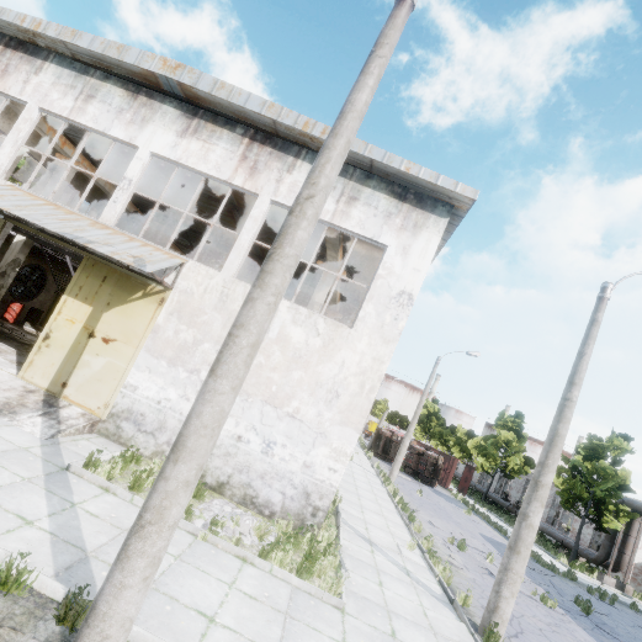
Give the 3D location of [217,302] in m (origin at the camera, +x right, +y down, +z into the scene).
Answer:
(-2.93, -0.51, 11.13)

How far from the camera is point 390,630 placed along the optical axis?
7172 millimetres

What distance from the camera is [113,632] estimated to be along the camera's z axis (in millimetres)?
3808

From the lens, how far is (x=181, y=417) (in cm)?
1053

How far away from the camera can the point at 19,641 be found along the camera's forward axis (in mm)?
3817

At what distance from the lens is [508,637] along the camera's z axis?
30.3 feet

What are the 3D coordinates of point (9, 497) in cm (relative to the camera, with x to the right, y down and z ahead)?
(-486, 275, 606)

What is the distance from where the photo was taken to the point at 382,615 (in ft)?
24.9

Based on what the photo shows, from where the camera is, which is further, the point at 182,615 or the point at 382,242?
the point at 382,242

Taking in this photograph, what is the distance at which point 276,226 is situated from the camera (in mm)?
19294

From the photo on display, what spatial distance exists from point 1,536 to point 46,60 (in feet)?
47.6

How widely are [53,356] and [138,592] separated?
9.19m

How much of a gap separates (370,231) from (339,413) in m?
5.22

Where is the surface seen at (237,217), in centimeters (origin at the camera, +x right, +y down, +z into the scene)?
(-412, -506, 1945)

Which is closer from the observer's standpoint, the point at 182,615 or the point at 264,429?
the point at 182,615

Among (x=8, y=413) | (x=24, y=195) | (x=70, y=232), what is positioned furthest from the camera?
(x=24, y=195)

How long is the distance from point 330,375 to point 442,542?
1026 cm

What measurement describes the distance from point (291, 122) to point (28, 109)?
28.0 ft

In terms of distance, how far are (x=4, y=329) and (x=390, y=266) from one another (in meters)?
16.5

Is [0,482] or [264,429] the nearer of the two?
[0,482]

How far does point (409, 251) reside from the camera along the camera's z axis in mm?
11244

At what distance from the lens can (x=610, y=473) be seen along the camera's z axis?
25.0m

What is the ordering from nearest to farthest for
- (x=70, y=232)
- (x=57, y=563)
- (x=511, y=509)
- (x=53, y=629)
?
1. (x=53, y=629)
2. (x=57, y=563)
3. (x=70, y=232)
4. (x=511, y=509)
